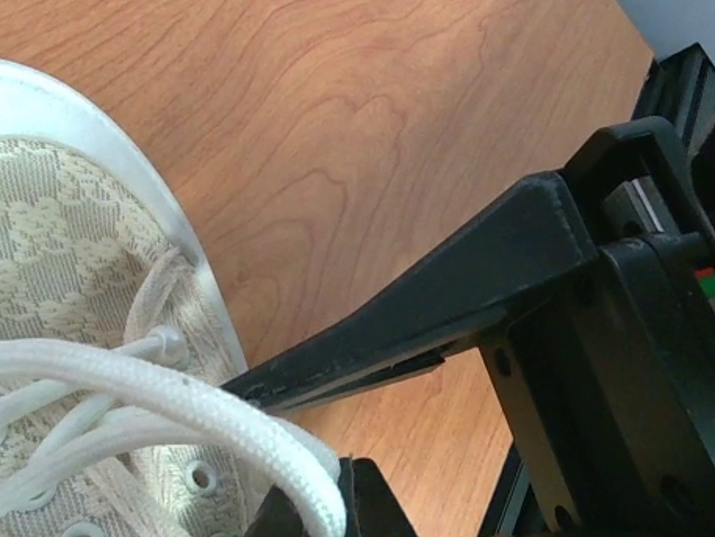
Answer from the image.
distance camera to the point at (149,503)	0.12 metres
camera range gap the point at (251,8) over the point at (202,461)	0.13 metres
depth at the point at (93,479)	0.12 metres
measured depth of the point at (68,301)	0.15 metres
